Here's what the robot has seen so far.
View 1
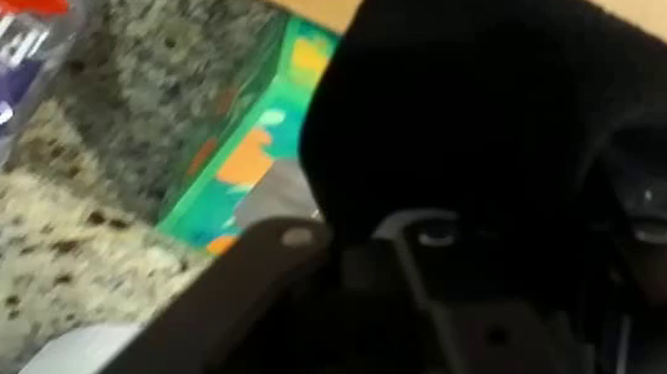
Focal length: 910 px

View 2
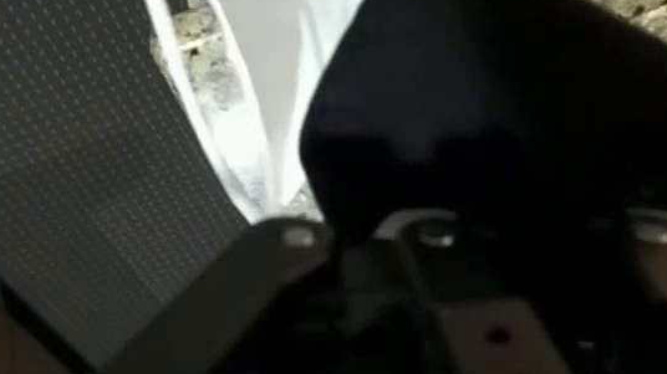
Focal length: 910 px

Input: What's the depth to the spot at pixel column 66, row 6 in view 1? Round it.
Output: approximately 17 inches
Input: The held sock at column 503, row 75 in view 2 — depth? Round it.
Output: approximately 5 inches
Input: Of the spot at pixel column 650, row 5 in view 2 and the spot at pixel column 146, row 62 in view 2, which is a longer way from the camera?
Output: the spot at pixel column 146, row 62 in view 2
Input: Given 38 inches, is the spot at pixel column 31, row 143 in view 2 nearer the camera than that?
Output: no
